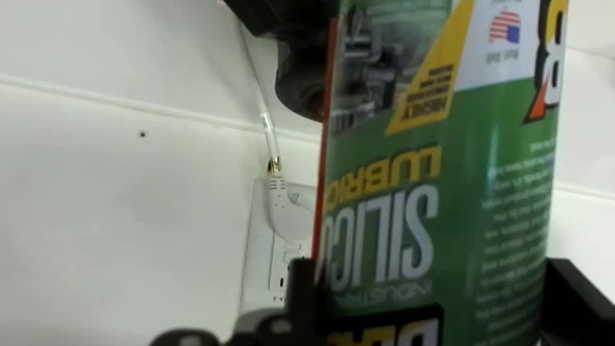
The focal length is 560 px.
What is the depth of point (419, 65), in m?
0.129
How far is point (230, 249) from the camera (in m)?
0.448
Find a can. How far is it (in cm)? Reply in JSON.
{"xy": [441, 180], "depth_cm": 12.9}
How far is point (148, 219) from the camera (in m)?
0.434
